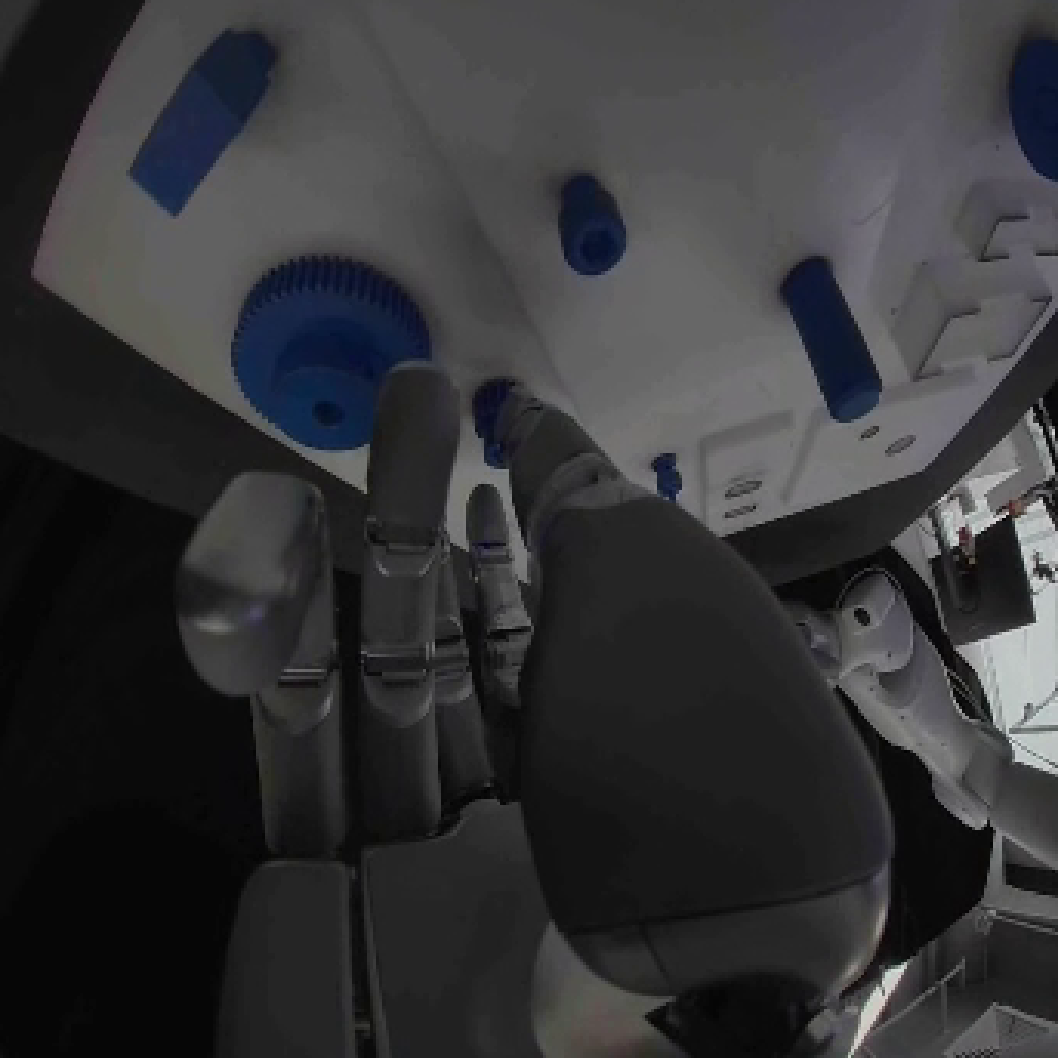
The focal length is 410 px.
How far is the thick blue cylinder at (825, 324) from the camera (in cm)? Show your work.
True size ≈ 3.9 cm
Edges: (800, 264), (863, 415)
Apparent size = √((863 − 800)² + (415 − 264)²) = 164 px
Depth = focal length × true size / apparent size = 410 × 3.9 / 164 = 9.8 cm
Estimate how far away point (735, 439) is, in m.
0.20
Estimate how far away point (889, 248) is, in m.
0.11
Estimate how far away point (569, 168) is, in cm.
7.2
